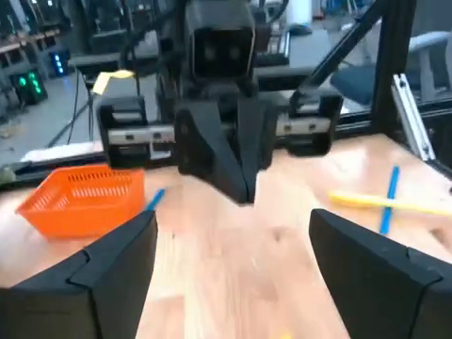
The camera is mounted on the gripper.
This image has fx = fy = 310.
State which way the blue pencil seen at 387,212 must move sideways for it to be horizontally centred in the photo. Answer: left
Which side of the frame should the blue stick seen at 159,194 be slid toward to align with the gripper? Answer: right
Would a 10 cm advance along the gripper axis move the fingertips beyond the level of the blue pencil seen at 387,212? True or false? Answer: false
